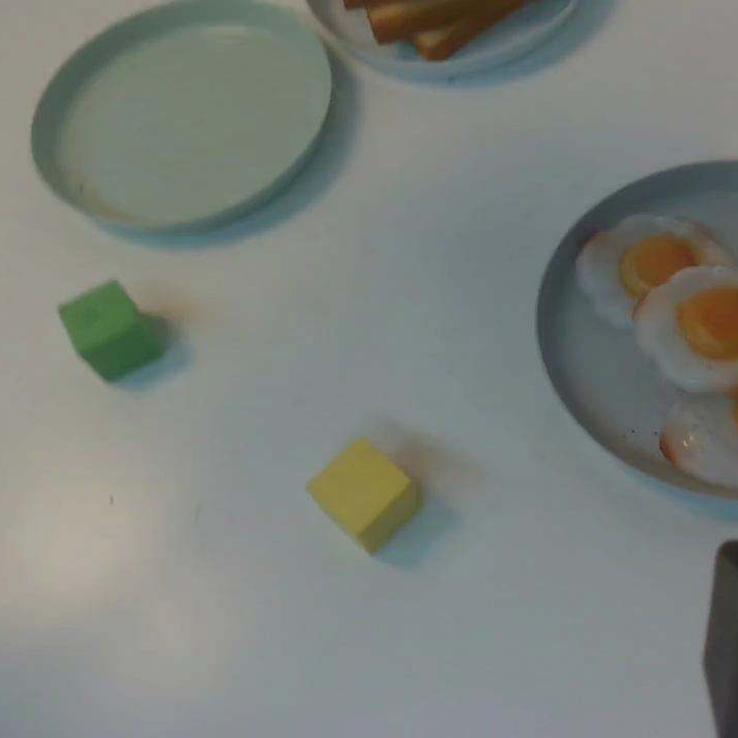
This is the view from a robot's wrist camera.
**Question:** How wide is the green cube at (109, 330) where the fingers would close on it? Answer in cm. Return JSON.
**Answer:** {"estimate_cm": 3.8}

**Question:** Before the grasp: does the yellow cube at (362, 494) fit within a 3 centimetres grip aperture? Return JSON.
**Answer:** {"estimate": false}

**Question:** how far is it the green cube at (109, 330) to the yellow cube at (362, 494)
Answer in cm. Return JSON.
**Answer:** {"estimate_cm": 16.6}

